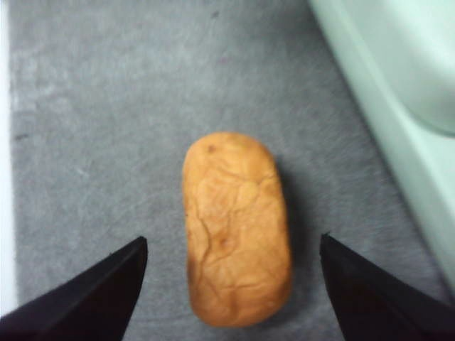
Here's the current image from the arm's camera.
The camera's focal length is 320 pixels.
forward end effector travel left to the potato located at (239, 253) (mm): 6
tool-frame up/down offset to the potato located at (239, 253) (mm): 8 down
